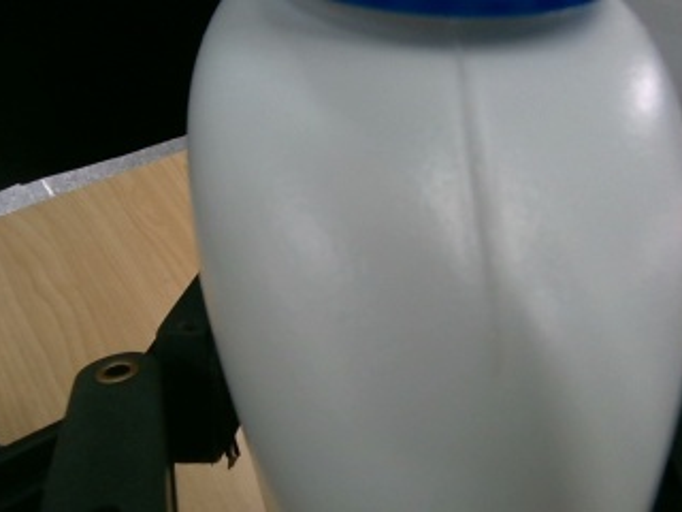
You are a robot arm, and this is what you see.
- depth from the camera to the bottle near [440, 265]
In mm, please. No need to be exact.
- Looks like 60 millimeters.
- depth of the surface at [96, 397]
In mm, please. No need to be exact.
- Looks like 66 millimeters.
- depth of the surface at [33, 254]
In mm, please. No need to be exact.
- Looks like 436 millimeters.
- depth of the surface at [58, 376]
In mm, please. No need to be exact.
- Looks like 354 millimeters.
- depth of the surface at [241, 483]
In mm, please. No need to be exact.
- Looks like 308 millimeters.
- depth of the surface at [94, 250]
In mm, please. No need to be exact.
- Looks like 442 millimeters.
